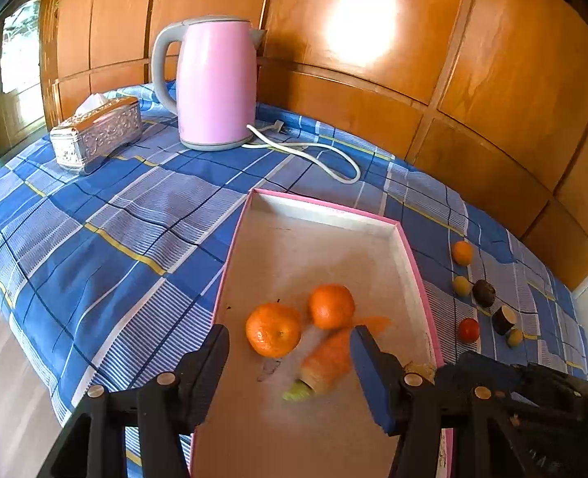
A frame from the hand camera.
Which is farther from the spot the photo was taken from, the pink-rimmed tray seen at [409, 260] or the pink kettle seen at [217, 84]?
(A) the pink-rimmed tray
(B) the pink kettle
Answer: B
I'm trying to tell which is farther from the camera, the blue checked table seen at [127, 223] or the point at [110, 301].
(A) the blue checked table seen at [127, 223]
(B) the point at [110, 301]
Answer: A
Straight-line distance, the blurred carrot seen at [328, 363] to the point at [130, 265]?
(A) 62.5 centimeters
(B) 20.6 centimeters
(C) 108.8 centimeters
(D) 35.9 centimeters
Answer: B
The point at [337, 124] — depth?
(A) 51.4 centimeters
(B) 24.2 centimeters
Answer: A
